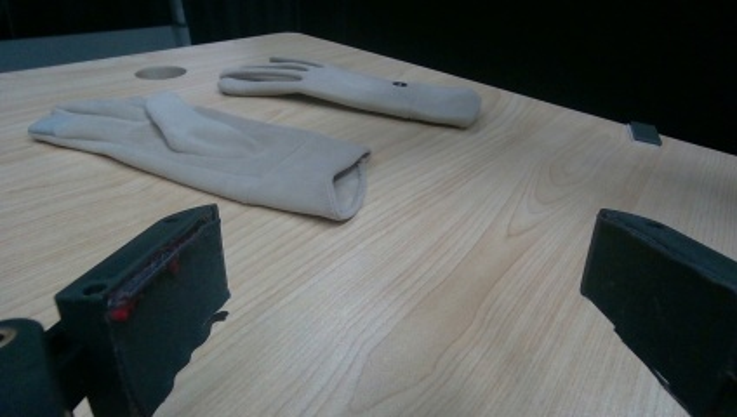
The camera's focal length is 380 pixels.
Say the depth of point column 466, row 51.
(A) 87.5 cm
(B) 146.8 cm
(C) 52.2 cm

C

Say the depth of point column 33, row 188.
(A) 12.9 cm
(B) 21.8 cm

B

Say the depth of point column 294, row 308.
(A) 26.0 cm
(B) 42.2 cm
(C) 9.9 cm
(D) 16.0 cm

D

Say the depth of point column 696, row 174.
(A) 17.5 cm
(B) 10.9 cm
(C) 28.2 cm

C

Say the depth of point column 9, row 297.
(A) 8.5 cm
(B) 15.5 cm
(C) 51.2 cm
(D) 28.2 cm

B

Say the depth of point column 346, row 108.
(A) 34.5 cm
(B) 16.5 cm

A

